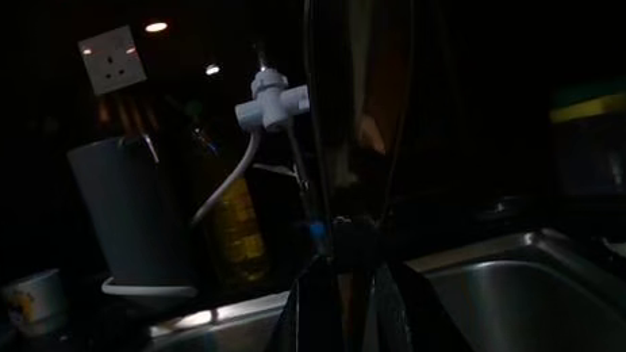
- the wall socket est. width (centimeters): 8
